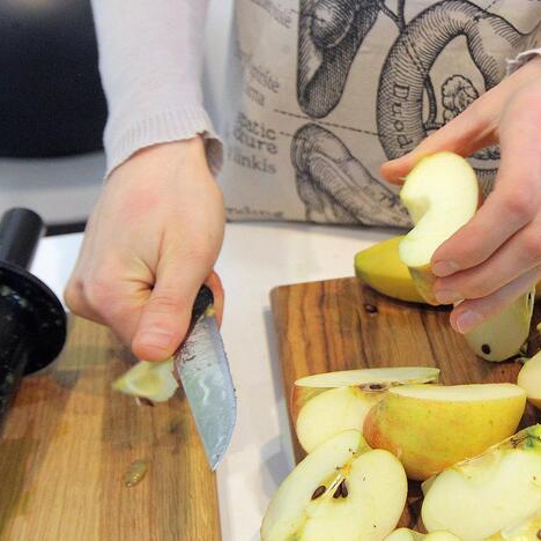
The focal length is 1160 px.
Looking through the camera, the kitchen knife is about 56.8 cm away.
The apple at (443, 423) appears at a camera distance of 54.2 cm.
From the viewpoint of this photo, the point at (26, 242) is 66.3 cm away.
